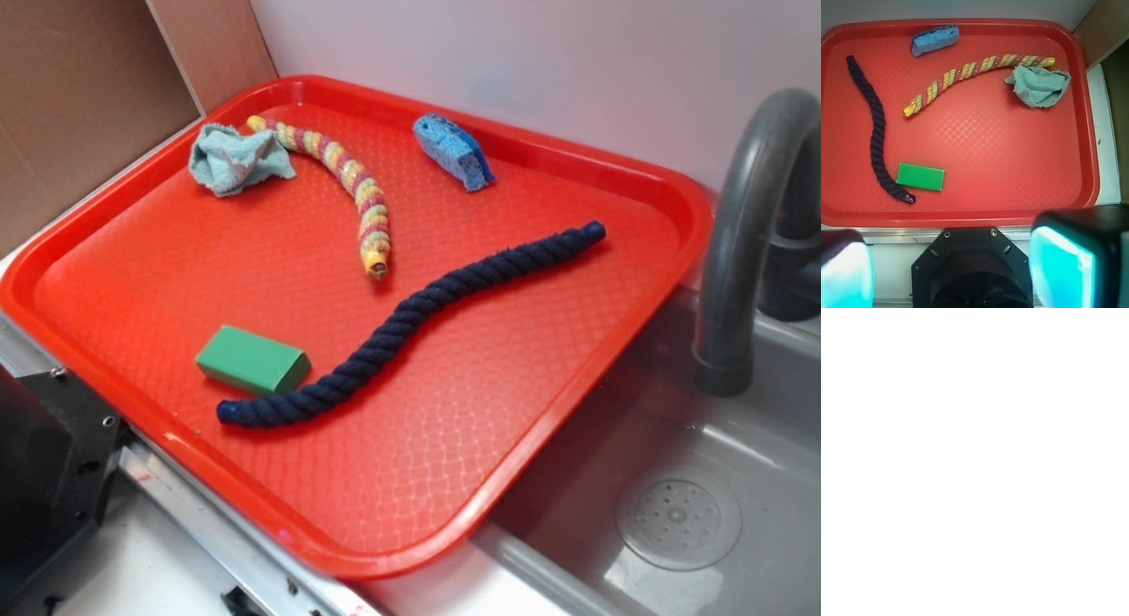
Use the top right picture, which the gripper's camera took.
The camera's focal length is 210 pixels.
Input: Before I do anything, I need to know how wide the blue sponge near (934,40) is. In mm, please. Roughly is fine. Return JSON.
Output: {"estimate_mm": 29}
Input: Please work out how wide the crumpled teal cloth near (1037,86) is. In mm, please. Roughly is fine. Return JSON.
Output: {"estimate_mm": 83}
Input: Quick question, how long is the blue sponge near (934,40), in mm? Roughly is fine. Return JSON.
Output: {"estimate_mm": 73}
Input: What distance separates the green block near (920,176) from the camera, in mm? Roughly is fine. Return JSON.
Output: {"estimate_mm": 284}
